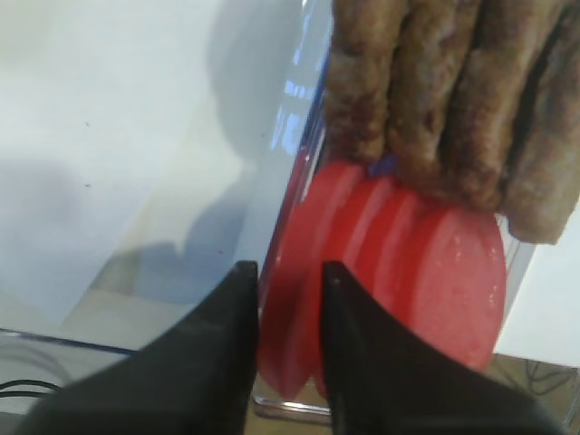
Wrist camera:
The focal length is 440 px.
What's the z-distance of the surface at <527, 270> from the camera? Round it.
21 cm
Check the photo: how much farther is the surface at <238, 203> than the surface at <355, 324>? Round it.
9 cm
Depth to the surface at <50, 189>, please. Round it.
16 cm
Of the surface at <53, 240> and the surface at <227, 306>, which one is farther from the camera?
the surface at <53, 240>
